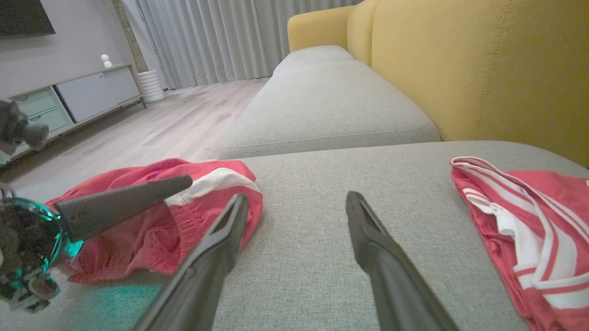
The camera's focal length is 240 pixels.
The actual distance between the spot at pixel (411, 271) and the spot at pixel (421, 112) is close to 0.63 metres.
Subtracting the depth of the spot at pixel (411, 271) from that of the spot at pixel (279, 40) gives 3.31 metres.
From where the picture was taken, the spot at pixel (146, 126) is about 2.16 metres away.
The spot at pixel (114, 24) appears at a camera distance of 2.83 metres.
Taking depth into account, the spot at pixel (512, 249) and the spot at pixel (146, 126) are 2.50 metres apart.
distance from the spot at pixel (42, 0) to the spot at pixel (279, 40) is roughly 2.43 metres
